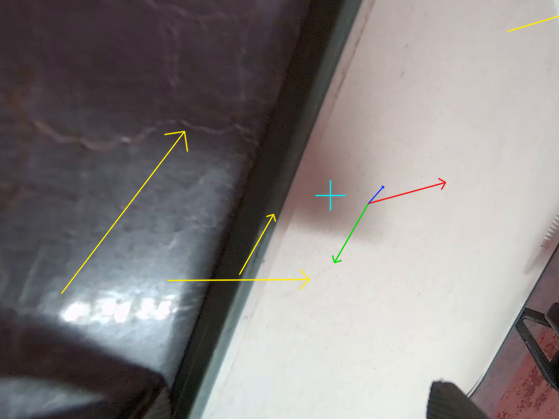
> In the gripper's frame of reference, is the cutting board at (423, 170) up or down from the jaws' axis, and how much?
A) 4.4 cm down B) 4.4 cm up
B) 4.4 cm up
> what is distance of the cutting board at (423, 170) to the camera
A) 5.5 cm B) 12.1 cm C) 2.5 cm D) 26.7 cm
B) 12.1 cm
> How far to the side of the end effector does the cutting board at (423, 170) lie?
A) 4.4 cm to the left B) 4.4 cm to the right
B) 4.4 cm to the right
